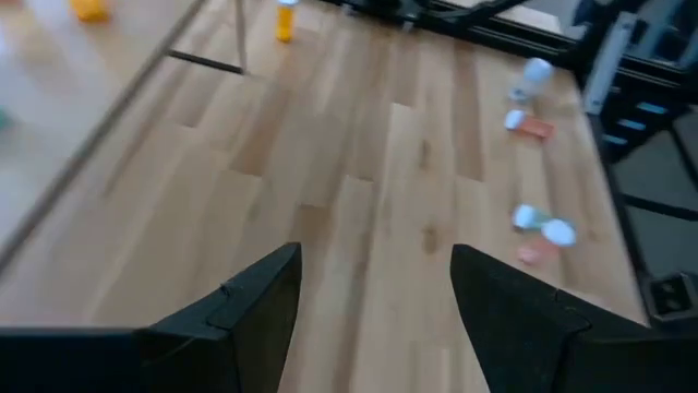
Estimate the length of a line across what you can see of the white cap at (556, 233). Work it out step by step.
Real size ~ 3.2 cm
Endpoints: (542, 233), (575, 233)
Size in the image = 575 - 542 = 33 px
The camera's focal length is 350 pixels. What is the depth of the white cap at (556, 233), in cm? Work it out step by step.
Distance from the camera = focal length * real size / size in the image = 350 * 3.2 / 33 = 33.9 cm
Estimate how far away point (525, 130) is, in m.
0.51
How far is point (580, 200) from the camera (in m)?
0.46
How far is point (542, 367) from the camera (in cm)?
6.7
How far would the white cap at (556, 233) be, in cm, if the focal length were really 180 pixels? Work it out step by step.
Distance from the camera = focal length * real size / size in the image = 180 * 3.2 / 33 = 17.5 cm
